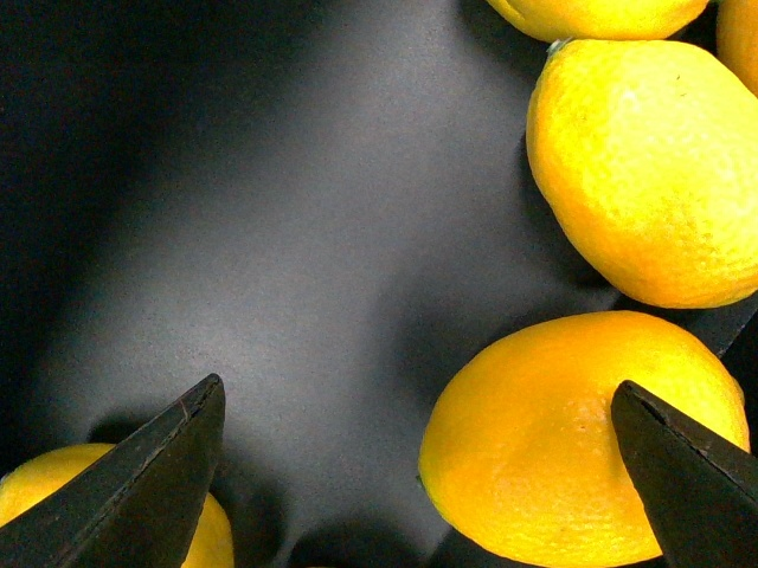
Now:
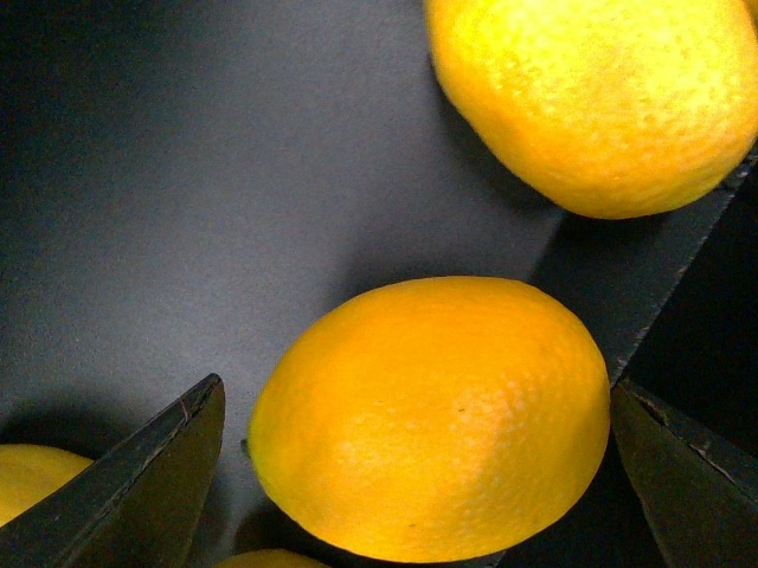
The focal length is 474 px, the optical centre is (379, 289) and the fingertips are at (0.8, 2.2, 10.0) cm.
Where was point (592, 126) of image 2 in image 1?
[661, 233]
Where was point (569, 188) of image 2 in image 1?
[630, 277]
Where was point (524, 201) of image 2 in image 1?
[585, 279]
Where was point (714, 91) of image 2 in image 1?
out of view
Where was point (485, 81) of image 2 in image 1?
[577, 182]
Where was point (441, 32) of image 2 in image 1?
[546, 138]
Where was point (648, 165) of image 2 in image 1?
[700, 270]
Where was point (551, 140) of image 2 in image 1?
[624, 237]
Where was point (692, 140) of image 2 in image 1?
[740, 258]
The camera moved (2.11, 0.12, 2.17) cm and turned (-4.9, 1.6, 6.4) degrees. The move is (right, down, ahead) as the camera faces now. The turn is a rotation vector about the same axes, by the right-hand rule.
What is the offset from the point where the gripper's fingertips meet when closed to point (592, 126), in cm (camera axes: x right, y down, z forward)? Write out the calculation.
In image 1: (661, 233)
Lens distortion: small
With the camera's turn undone = (661, 233) rotated by (4.9, -1.6, -6.4) degrees = (638, 162)
Shift in x = 638 - 592 = 46 px
Pixels from centre = 638 - 379 = 259 px
Depth = (focal length × move right - pixels from centre × move ahead) / shift = (474 × 2.11 - 259 × 2.17) / 46 = (1000.14 - 562.03) / 46 = 438.11 / 46 = 9.5 cm
Right of the camera = (x - centre x) × depth / focal length = (592 - 379) × 9.5 / 474 = 4.3 cm
Down from the camera = (y - centre y) × depth / focal length = (126 - 289) × 9.5 / 474 = -3.3 cm
From the fingertips = (right, down, depth) - fingertips = (4.3, -3.3, 9.5) - (0.8, 2.2, 10.0) = (3.5, -5.5, -0.5) cm
Is that point where the fingertips would close? no
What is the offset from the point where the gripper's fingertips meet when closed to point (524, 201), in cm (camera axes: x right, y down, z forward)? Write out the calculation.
In image 1: (585, 279)
Lens distortion: small
With the camera's turn undone = (585, 279) rotated by (4.9, -1.6, -6.4) degrees = (566, 217)
Shift in x = 566 - 524 = 42 px
Pixels from centre = 566 - 379 = 187 px
Depth = (focal length × move right - pixels from centre × move ahead) / shift = (474 × 2.11 - 187 × 2.17) / 42 = (1000.14 - 405.79) / 42 = 594.35 / 42 = 14.2 cm
Right of the camera = (x - centre x) × depth / focal length = (524 - 379) × 14.2 / 474 = 4.3 cm
Down from the camera = (y - centre y) × depth / focal length = (201 - 289) × 14.2 / 474 = -2.6 cm
From the fingertips = (right, down, depth) - fingertips = (4.3, -2.6, 14.2) - (0.8, 2.2, 10.0) = (3.5, -4.8, 4.2) cm
Is that point where the fingertips would close? no
